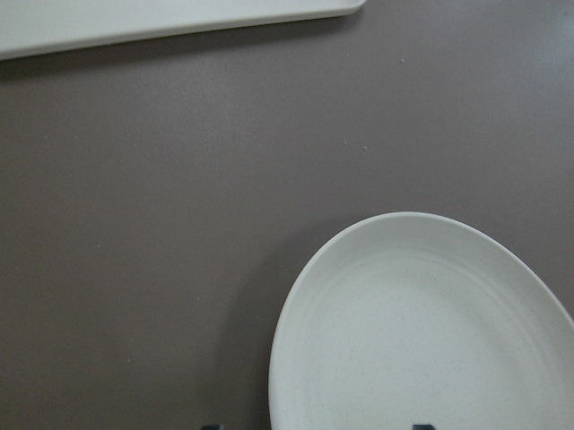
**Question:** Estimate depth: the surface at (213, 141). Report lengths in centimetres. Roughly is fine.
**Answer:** 26 cm

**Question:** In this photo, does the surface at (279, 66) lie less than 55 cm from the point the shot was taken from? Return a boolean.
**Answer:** True

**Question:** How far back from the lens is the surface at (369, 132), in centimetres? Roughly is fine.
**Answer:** 29 cm

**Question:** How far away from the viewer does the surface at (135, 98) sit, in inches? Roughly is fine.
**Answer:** 10 in

